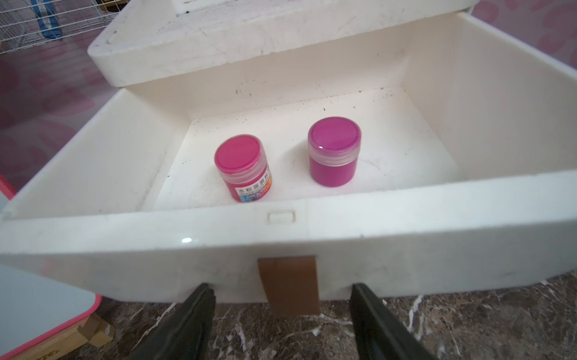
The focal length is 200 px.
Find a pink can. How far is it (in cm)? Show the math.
Pixel: (335, 133)
Edge pixels: (308, 151), (359, 151)
Span in the image = 359 - 308 = 51 px
Real span ≈ 3.2 cm
Distance from the camera = focal length × real span / span in the image = 200 × 3.2 / 51 = 12.5 cm
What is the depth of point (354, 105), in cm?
19.1
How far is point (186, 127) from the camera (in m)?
0.21
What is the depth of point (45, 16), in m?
0.21
